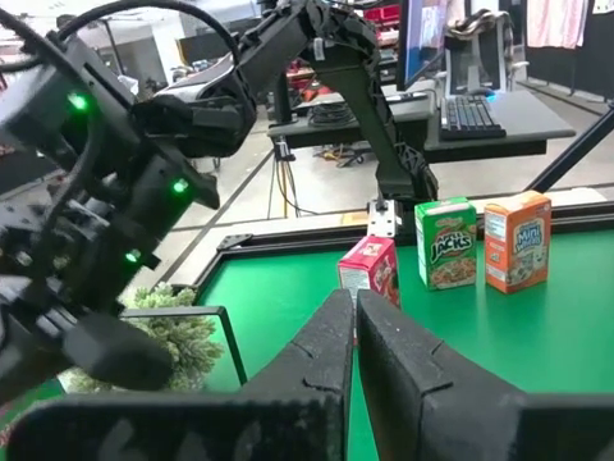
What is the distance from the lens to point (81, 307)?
265mm

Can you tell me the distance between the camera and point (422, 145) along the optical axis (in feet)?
3.602

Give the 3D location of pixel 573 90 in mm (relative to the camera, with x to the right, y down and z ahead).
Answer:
(3082, -1618, 4692)

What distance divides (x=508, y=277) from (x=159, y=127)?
1.531 ft

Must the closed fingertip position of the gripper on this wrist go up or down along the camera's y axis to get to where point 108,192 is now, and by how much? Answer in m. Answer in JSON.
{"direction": "up", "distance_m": 0.045}

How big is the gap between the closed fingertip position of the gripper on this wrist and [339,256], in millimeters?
628

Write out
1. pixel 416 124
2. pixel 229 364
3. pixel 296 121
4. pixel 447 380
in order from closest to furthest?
pixel 447 380 → pixel 229 364 → pixel 416 124 → pixel 296 121

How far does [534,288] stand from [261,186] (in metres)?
3.500

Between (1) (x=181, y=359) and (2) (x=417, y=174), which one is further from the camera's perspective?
(2) (x=417, y=174)

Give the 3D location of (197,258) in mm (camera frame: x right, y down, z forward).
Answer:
(-738, 187, 2819)

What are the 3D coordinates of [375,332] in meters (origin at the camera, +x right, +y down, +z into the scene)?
(0.014, 0.020, 0.082)

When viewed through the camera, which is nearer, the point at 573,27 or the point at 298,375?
the point at 298,375

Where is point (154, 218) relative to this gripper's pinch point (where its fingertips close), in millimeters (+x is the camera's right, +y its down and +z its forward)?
(-119, -29, 182)

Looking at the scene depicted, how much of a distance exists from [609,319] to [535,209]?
15.4 centimetres

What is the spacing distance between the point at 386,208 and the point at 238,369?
540 millimetres

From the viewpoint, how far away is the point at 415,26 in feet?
3.061

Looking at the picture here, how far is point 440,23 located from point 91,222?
1284 millimetres

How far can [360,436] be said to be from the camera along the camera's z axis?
0.402m

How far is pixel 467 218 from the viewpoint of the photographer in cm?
54.9

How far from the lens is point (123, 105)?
276 mm

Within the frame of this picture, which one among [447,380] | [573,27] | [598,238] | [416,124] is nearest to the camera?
[447,380]

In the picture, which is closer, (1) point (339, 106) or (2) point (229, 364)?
(2) point (229, 364)

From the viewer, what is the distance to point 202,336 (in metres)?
0.441

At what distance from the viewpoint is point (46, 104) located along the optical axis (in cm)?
23.3

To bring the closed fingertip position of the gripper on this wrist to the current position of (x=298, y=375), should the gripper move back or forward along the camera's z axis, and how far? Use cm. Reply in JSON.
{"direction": "back", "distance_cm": 4.7}

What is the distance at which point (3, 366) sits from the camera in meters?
0.257

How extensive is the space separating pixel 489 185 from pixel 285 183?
7.022 feet
